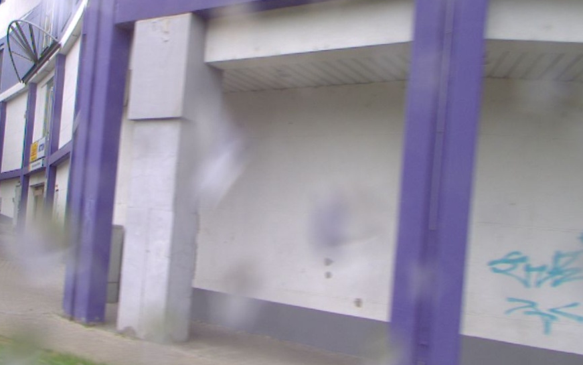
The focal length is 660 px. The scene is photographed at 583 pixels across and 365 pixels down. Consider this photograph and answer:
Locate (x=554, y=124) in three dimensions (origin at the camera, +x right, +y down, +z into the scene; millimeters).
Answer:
(3309, -690, 8696)

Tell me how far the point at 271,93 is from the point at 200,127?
1965 mm

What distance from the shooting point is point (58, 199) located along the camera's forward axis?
27622mm

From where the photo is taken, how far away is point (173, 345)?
8.12 m

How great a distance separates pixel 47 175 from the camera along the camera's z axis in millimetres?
28968

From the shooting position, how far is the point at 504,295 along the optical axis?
8517mm

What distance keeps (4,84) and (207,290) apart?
3528cm

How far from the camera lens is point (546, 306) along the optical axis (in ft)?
27.7

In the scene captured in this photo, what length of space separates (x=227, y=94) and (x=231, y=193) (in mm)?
1535

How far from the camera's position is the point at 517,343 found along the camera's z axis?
8.43 meters

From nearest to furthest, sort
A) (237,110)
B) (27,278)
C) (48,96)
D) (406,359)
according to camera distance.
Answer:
1. (406,359)
2. (237,110)
3. (27,278)
4. (48,96)

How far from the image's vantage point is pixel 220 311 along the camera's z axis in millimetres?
10305

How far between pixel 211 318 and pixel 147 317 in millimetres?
2160

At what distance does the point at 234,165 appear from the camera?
10.6 m

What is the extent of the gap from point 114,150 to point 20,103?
32.4 metres

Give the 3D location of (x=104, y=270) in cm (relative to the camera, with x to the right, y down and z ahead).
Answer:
(-261, 118, 896)

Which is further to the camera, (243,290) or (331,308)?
(243,290)

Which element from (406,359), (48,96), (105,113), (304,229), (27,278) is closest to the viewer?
(406,359)

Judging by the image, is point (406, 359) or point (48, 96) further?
point (48, 96)

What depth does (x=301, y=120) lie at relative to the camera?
9996 mm

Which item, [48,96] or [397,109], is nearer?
[397,109]

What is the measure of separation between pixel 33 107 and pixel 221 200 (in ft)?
92.0

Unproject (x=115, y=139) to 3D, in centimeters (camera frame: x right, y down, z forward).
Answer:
(-247, -57, 917)
